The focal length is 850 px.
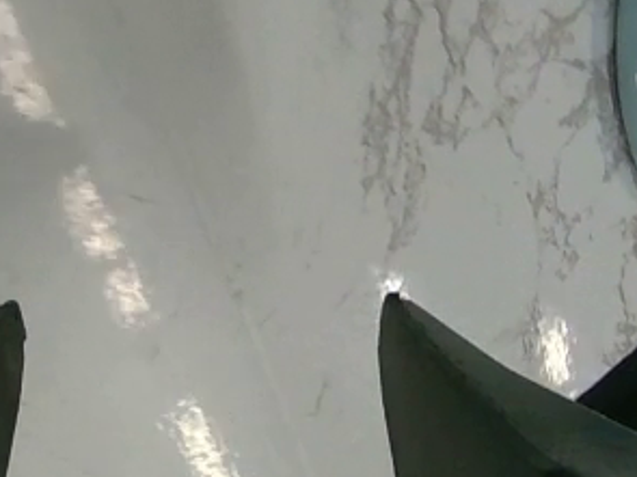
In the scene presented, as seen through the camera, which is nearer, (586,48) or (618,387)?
(586,48)

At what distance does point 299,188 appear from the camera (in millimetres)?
230

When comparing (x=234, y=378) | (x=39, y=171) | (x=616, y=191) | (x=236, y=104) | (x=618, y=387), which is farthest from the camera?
(x=618, y=387)

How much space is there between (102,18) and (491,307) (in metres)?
0.168

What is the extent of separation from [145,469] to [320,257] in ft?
0.247

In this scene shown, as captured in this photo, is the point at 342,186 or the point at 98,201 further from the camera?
the point at 342,186

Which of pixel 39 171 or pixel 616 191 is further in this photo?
pixel 616 191

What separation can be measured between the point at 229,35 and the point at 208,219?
46 millimetres

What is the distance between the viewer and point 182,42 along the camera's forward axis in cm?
19.7

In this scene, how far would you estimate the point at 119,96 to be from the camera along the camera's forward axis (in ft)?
0.626

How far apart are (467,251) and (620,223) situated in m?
0.078

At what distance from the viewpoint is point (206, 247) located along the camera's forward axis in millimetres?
217

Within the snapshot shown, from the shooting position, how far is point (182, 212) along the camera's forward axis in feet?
0.689

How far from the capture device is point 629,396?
366 millimetres

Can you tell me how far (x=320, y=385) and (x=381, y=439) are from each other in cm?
3.7

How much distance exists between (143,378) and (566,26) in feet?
0.559

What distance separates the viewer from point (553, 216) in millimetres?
299

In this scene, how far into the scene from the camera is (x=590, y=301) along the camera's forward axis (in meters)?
0.326

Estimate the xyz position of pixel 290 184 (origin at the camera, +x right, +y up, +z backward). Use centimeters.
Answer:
(-0.8, 1.5, -22.8)

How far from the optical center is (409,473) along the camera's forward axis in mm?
129

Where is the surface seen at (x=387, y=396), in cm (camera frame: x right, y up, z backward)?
(1.1, -2.6, -14.4)

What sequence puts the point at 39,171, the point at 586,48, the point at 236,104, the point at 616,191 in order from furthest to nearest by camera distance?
the point at 616,191 → the point at 586,48 → the point at 236,104 → the point at 39,171

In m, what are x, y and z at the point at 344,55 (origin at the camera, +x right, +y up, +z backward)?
(0.006, 0.049, -0.227)
